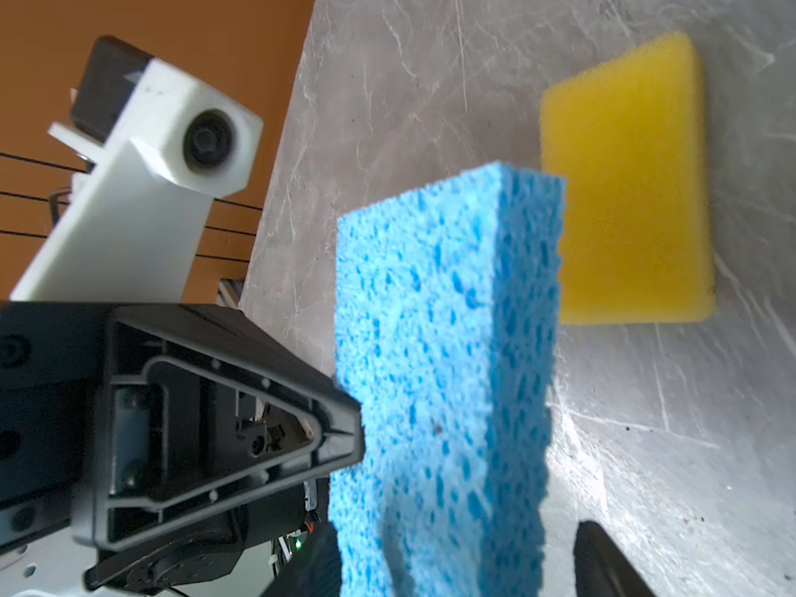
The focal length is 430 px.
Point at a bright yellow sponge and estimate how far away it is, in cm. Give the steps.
Position in the image: (624, 117)
Opposite edges: (619, 57), (634, 322)
Size in pixels = sqrt((634 - 619)^2 + (322 - 57)^2) = 265 px
Physical size ≈ 11.0 cm
Depth = focal length * physical size / size in pixels = 430 * 11.0 / 265 = 17.8 cm
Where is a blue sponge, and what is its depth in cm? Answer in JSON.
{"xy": [447, 265], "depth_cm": 9.2}
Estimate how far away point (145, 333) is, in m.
0.126
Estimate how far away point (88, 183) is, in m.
0.128
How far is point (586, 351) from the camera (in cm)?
22.1
